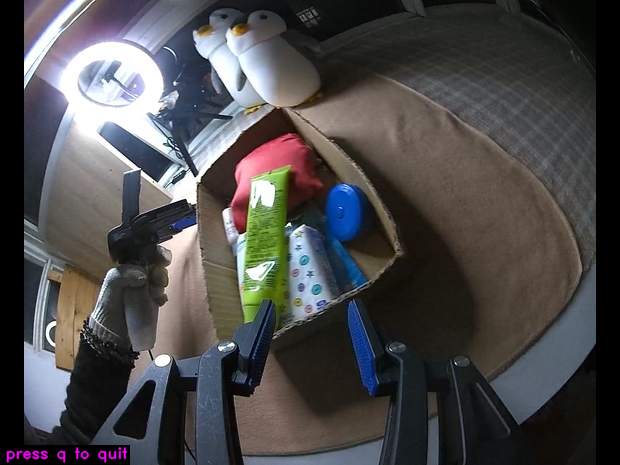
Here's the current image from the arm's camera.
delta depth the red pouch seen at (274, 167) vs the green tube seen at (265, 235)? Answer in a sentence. From the viewpoint, the red pouch seen at (274, 167) is farther than the green tube seen at (265, 235) by approximately 3.5 centimetres.
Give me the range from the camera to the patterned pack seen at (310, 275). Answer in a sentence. The patterned pack seen at (310, 275) has a depth from the camera of 17.1 centimetres.
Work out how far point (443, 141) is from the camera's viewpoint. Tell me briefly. Measured from the camera, point (443, 141) is 19.6 centimetres away.
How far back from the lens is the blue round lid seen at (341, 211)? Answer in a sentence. The photo places the blue round lid seen at (341, 211) at a depth of 18.7 centimetres.
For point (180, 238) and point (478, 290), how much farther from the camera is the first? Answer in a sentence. With point (478, 290) set to zero depth, point (180, 238) sits at 26.2 centimetres.
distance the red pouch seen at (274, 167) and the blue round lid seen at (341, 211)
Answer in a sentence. The estimated distance from the blue round lid seen at (341, 211) to the red pouch seen at (274, 167) is 9.7 centimetres.
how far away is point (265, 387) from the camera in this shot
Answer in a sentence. From where the picture was taken, point (265, 387) is about 20.3 centimetres away.
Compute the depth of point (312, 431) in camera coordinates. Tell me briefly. The distance between the lens and point (312, 431) is 16.2 centimetres.
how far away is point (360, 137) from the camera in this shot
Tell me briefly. Point (360, 137) has a depth from the camera of 25.3 centimetres.
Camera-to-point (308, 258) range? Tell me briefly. From the lens, point (308, 258) is about 17.6 centimetres away.
